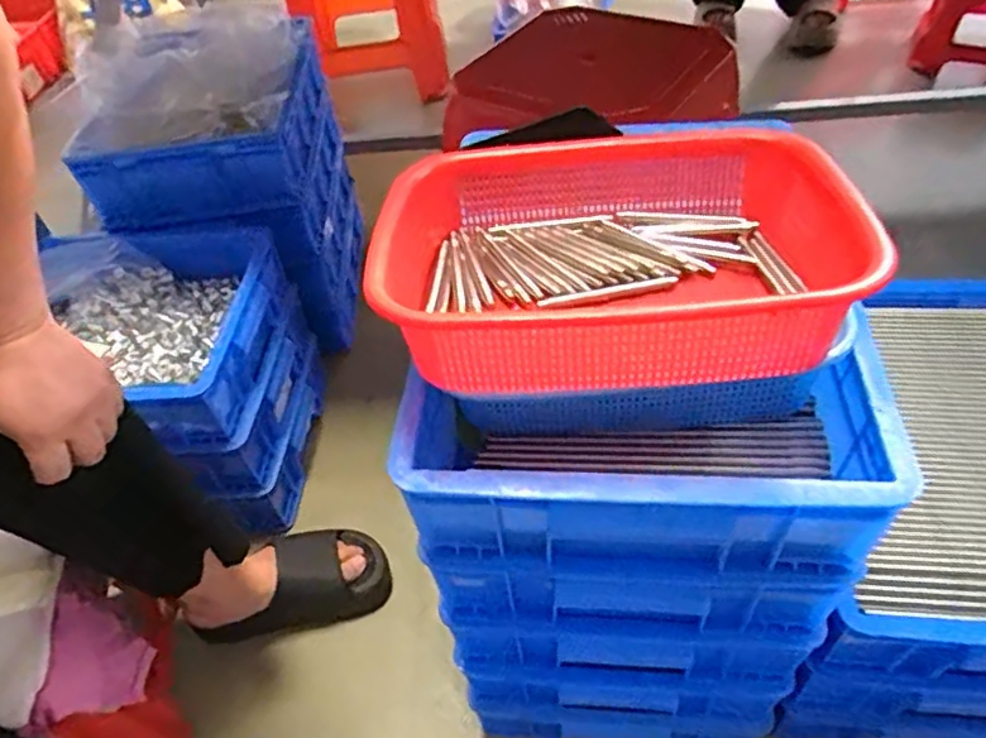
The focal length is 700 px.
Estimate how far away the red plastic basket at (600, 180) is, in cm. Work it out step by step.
Opposite edges: (364, 284), (896, 247)
Actual size ≈ 34.7 cm
Apparent size = √((896 − 364)² + (284 − 247)²) = 533 px
Distance from the camera = focal length × actual size / apparent size = 700 × 34.7 / 533 = 45.6 cm
